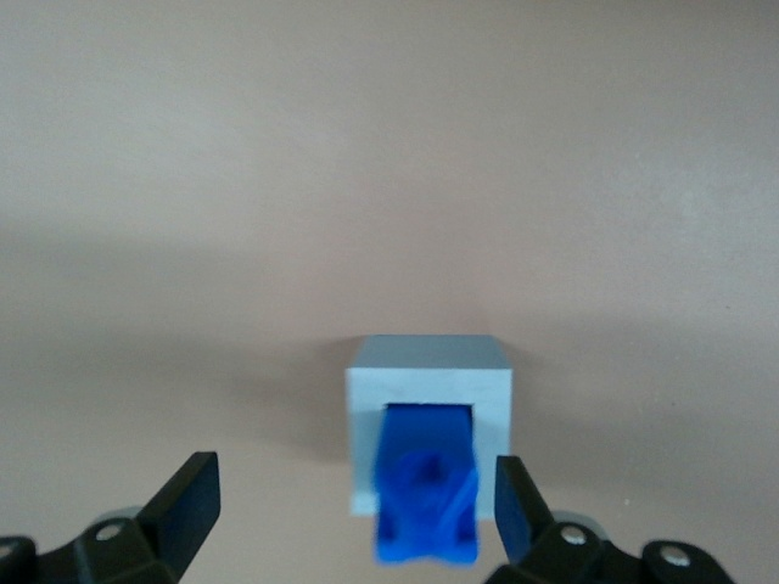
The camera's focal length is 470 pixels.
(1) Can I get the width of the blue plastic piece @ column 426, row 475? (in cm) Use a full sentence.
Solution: The real width of the blue plastic piece @ column 426, row 475 is roughly 4.6 centimeters.
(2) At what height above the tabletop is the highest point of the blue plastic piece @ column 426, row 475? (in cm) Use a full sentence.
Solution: Measured up from the tabletop, the highest point of the blue plastic piece @ column 426, row 475 is at 14.8 centimeters.
